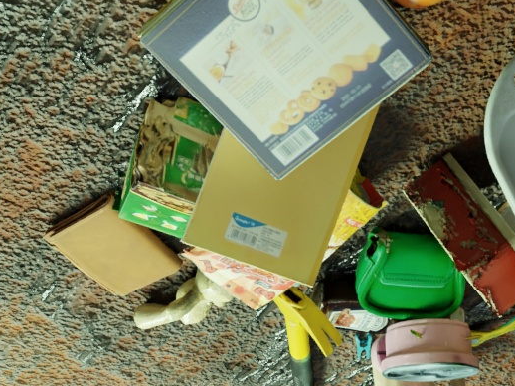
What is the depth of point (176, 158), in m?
0.88
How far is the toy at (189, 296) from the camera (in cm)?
111.5
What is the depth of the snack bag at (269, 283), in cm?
99.0
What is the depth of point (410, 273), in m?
1.03
